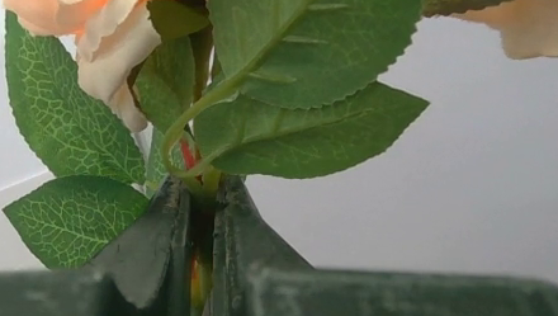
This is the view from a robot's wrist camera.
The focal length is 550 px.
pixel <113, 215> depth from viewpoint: 11.8 cm.
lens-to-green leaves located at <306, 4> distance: 7.9 cm.
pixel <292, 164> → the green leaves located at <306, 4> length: 3.3 cm.
